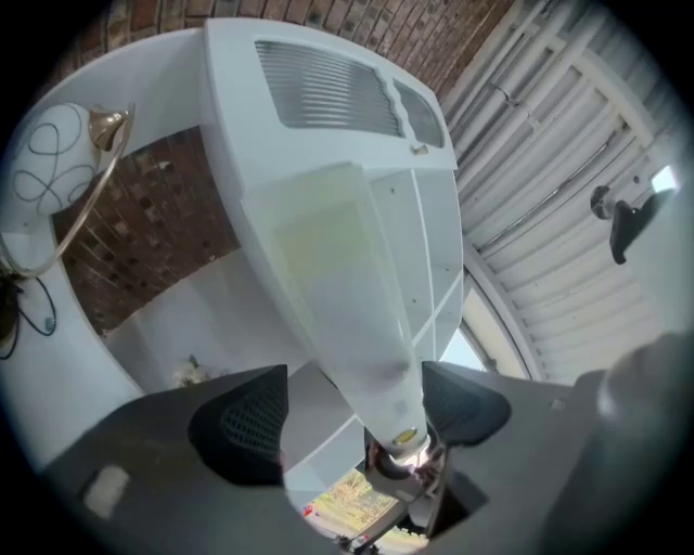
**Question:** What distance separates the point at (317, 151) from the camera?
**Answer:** Estimated at 0.148 metres.

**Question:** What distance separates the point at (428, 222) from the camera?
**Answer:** Estimated at 0.595 metres.

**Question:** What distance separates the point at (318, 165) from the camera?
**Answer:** Estimated at 0.152 metres.

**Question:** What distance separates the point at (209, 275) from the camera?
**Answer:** Estimated at 0.637 metres.

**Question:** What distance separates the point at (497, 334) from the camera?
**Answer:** Estimated at 1.204 metres.

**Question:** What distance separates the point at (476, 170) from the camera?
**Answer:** Estimated at 0.741 metres.

